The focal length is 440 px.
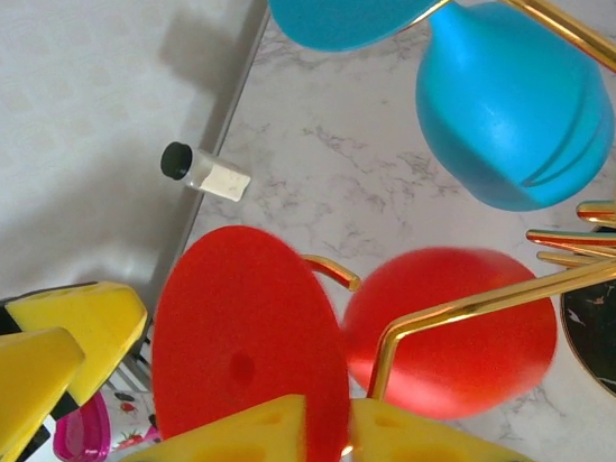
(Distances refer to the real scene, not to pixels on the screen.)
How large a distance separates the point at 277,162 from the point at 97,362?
394 mm

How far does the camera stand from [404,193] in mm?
442

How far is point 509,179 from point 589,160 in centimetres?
4.0

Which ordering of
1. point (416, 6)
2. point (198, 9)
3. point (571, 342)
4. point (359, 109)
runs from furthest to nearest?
point (198, 9), point (359, 109), point (571, 342), point (416, 6)

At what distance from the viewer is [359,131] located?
49.3 centimetres

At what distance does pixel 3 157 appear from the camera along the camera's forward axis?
0.521m

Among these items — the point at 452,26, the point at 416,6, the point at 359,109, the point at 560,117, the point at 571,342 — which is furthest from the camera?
the point at 359,109

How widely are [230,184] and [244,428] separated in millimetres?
507

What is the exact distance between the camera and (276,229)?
541mm

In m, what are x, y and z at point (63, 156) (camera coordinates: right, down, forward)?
(-0.307, -0.093, 0.567)

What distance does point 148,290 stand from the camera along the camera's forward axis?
71.5 centimetres

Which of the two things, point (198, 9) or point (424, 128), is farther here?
point (198, 9)

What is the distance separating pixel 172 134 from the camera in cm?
66.7

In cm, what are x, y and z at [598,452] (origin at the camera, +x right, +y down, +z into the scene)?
(20.9, 15.9, 30.0)

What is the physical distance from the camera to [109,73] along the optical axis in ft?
1.901

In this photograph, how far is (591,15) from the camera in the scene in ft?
1.200

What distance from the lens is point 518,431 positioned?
33.4 cm

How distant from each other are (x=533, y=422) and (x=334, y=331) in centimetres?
31.9

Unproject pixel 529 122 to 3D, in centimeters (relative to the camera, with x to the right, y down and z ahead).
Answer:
(8.7, -4.3, 17.1)

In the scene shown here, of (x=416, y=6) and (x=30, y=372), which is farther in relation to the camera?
(x=30, y=372)

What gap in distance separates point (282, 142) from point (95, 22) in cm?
26.6

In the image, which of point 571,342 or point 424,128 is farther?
point 571,342

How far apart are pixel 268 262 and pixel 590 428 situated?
0.324m
